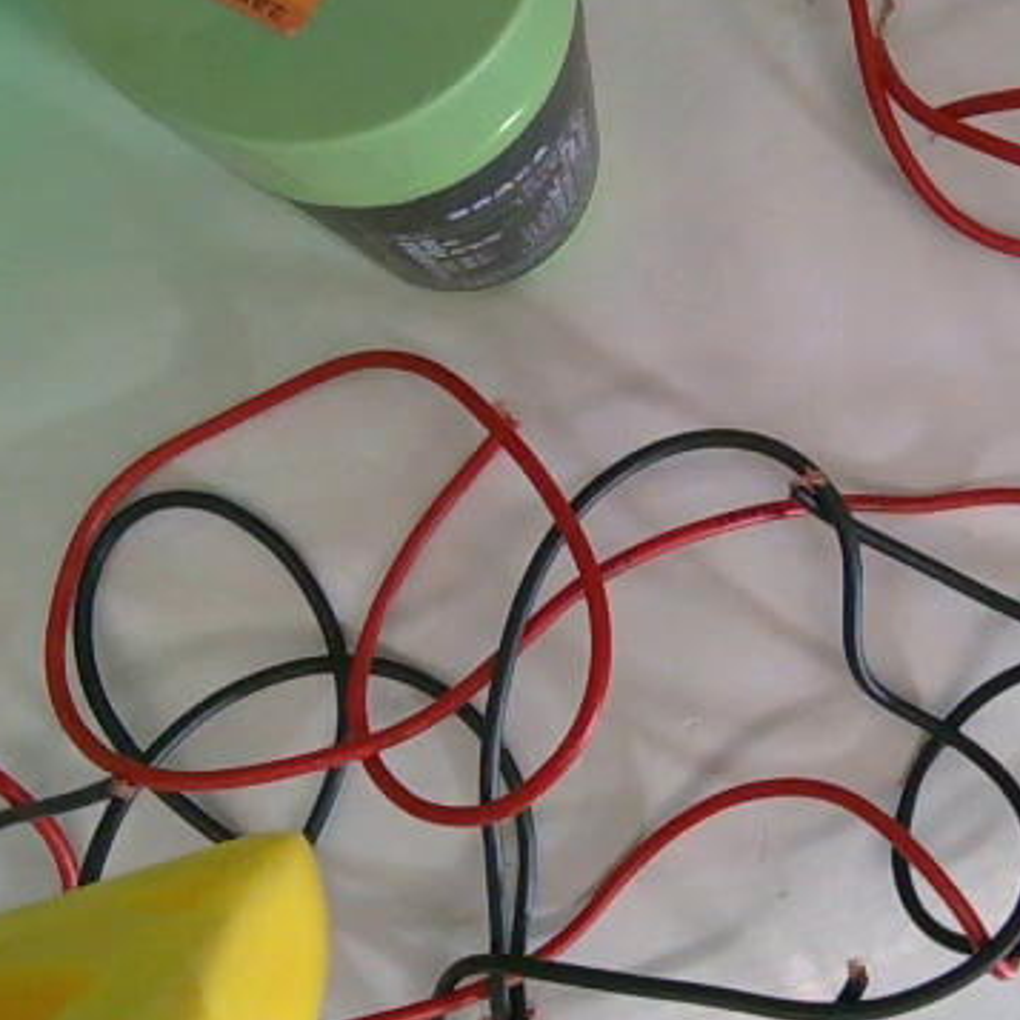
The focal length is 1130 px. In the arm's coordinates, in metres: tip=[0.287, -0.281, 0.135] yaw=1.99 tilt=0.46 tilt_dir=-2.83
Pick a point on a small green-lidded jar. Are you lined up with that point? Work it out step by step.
Small green-lidded jar: pixel (421, 118)
Spot straight below the gripper: (645, 667)
Gap right in the image ≈ -0.022 m
Gap up in the image ≈ 0.068 m
Image right, in the arm's axes = (cos(yaw), sin(yaw)) = (cos(1.99), sin(1.99)) = (-0.407, 0.913)
Image up, in the arm's axes = (-sin(yaw), cos(yaw)) = (-0.913, -0.407)
Move = gap right × image right + gap up × image up = -0.022 × (-0.407, 0.913) + 0.068 × (-0.913, -0.407) = (-0.053, -0.048) m
Target = tip + move = (0.287, -0.281) + (-0.053, -0.048) = (0.234, -0.329) m
Distance to move = √((-0.053)² + (-0.048)²) = 0.072 m
Lined up (within 0.02 m)? 0.072 ≥ 0.02, so no
